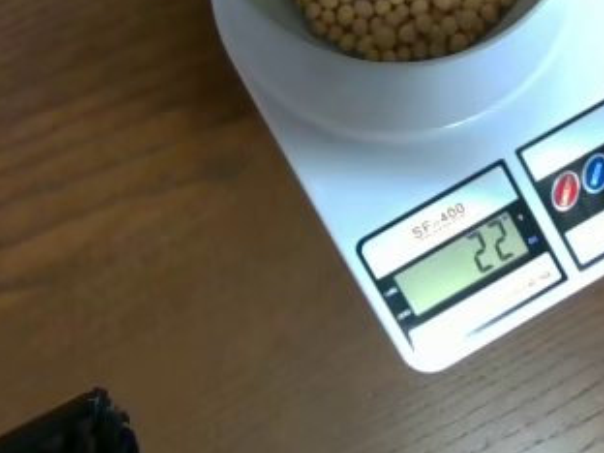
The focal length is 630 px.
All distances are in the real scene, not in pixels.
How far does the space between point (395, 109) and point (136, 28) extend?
0.428 feet

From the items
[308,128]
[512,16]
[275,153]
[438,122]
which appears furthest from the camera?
[275,153]

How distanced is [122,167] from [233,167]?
47 millimetres

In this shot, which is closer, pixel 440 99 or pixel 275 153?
pixel 440 99

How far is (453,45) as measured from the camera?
215mm

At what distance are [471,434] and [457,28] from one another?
16.5cm

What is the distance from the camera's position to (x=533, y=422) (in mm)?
254

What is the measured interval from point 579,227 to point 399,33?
0.104 meters

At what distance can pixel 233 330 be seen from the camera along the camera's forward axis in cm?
27.7

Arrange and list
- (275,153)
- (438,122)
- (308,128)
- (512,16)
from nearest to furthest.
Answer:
(512,16), (438,122), (308,128), (275,153)

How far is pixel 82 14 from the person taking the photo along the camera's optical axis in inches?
11.46

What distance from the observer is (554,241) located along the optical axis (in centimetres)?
23.8

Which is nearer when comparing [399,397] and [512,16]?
[512,16]

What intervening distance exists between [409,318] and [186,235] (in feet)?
0.332

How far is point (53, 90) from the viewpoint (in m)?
0.292

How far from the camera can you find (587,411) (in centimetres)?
25.0

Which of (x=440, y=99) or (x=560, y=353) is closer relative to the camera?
(x=440, y=99)

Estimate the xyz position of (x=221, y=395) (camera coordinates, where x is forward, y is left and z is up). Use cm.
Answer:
(27.7, 3.2, -7.1)

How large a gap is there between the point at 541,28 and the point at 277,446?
20.0 cm

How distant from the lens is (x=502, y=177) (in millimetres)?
238

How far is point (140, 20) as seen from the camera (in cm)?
28.7

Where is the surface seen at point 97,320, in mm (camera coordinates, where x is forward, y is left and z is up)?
(286, 83, -39)

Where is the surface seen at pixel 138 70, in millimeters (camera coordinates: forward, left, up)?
(286, 68, 67)
